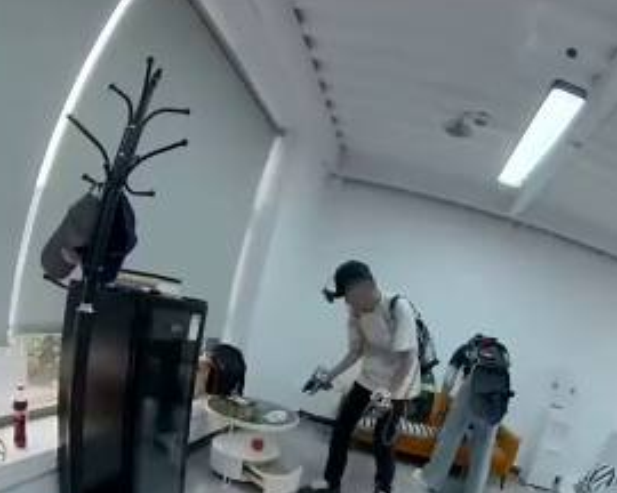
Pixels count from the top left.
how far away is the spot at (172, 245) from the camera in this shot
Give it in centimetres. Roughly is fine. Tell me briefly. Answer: The distance between the lens and the spot at (172, 245) is 212 cm.
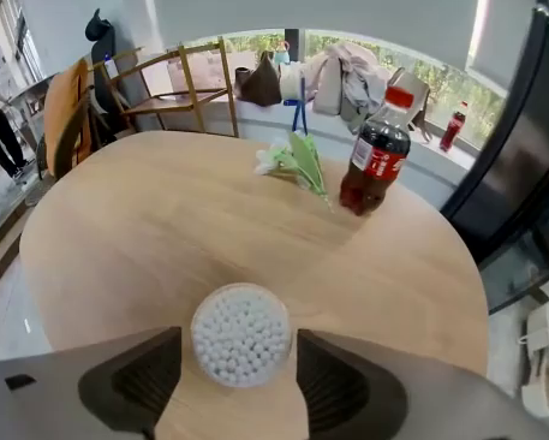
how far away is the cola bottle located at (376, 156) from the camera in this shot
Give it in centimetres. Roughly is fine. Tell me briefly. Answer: The distance between the lens and the cola bottle located at (376, 156) is 19 cm.
